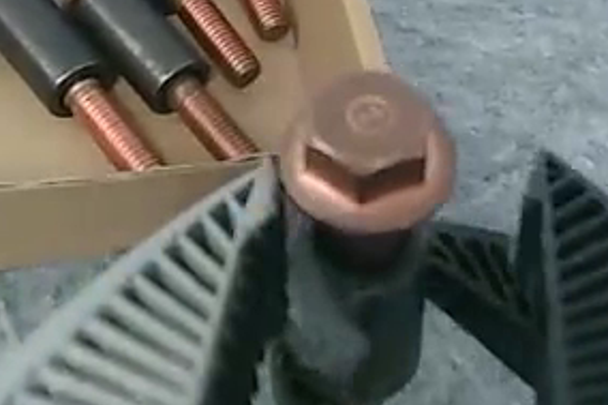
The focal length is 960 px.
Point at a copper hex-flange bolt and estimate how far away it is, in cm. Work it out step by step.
Position in the image: (369, 157)
Edge pixels: (311, 104), (426, 220)
Span in the image = √((426 - 311)² + (220 - 104)²) = 163 px
Real span ≈ 1.9 cm
Depth = focal length × real span / span in the image = 960 × 1.9 / 163 = 11.2 cm
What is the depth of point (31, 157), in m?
0.242
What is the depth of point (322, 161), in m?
0.110
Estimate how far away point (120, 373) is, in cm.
8.9
